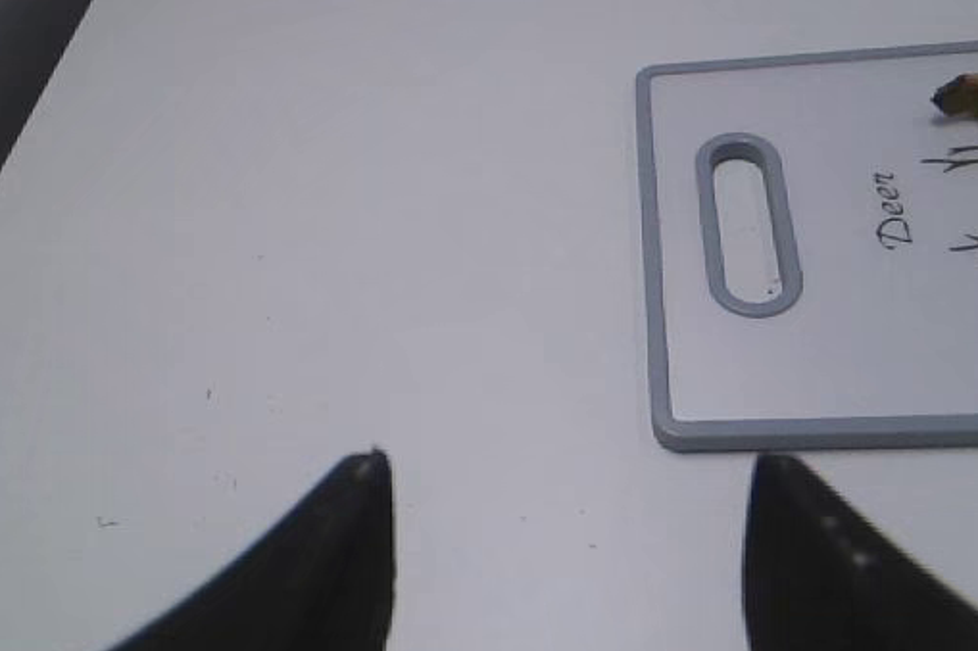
Which way — left or right — should the gripper slide to line up with the board at column 852, row 419?
Right
Would advancing the gripper 4 inches along its pointing direction carry the fingertips beyond the point level with the board at column 852, row 419? Write 1 for yes and 0 for no.
0
